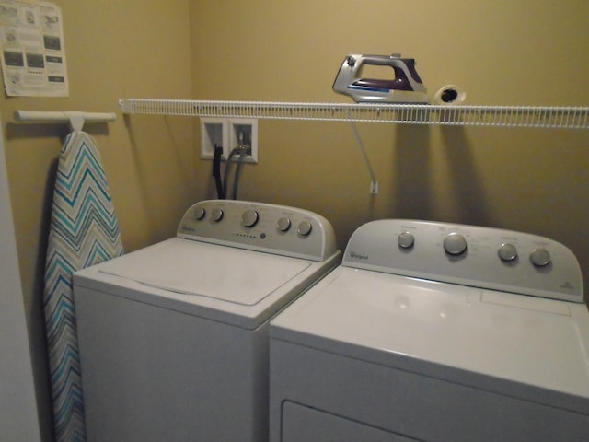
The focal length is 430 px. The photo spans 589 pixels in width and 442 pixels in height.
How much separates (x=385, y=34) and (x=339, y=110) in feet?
1.17

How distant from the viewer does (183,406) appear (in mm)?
1137

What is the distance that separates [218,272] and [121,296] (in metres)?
0.27

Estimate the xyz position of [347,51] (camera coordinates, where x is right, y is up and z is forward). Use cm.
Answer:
(18, 59, 150)

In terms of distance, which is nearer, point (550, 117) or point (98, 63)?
point (550, 117)

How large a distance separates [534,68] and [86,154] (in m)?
1.37

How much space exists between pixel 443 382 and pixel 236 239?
90cm

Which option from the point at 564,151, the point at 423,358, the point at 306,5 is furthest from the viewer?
the point at 306,5

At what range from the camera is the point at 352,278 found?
1.26 metres

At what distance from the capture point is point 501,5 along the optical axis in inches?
50.9

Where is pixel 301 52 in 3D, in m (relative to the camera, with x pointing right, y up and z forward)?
(0.03, 0.62, 1.57)

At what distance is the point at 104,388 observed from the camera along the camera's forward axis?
1.27 meters

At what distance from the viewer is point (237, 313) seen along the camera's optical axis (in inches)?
39.5

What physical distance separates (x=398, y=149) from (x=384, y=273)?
0.46m

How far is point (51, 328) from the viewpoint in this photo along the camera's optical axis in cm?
127

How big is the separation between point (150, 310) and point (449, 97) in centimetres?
107

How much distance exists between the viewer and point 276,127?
1679 millimetres

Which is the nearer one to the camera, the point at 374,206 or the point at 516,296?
the point at 516,296

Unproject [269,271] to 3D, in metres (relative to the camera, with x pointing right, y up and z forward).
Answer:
(-0.08, -0.15, 1.29)

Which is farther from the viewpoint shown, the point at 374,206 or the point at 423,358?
the point at 374,206

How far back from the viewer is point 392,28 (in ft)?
4.67

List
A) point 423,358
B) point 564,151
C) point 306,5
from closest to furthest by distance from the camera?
point 423,358, point 564,151, point 306,5

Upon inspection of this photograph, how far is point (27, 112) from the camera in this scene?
115 cm
